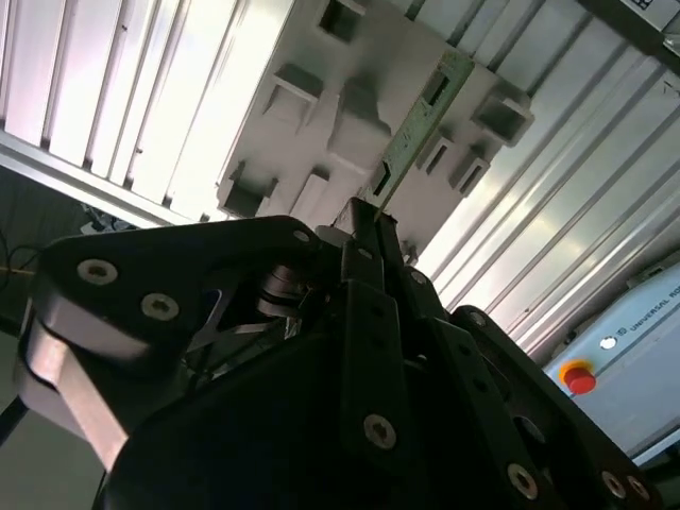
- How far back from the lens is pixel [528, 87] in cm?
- Approximately 35.1 cm.
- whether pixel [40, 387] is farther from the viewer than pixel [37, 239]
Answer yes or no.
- no
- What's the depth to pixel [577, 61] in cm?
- Depth: 33.8 cm.
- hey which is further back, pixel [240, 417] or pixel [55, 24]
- Pixel [55, 24], I'd say.
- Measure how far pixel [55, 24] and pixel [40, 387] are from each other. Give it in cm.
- Somewhere around 37.6 cm.
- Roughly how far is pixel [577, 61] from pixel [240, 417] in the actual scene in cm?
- Around 39.0 cm.
